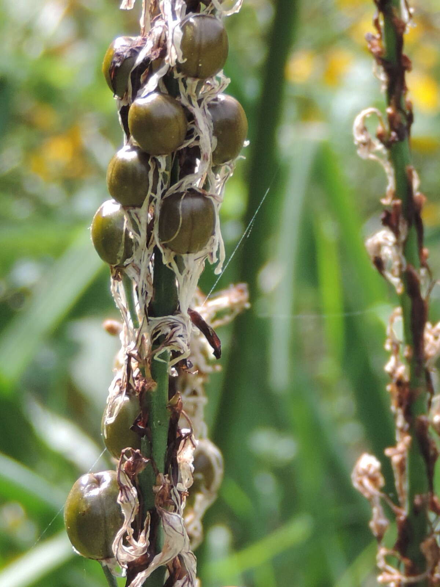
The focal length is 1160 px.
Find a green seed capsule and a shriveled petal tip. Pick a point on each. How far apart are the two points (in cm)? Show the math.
Green seed capsule: pixel (93, 514), depth ≈ 18.0 cm
Shriveled petal tip: pixel (368, 476), depth ≈ 21.0 cm
Gap in the image plane ≈ 4.6 cm
Depth gap = 21.0 - 18.0 = 3.0 cm
Straight-line distance = √(gap in the image plane² + depth gap²) = √(4.6² + 3.0²) = 5.5 cm
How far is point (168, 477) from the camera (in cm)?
17.5
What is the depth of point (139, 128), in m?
0.173
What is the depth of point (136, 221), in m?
0.177
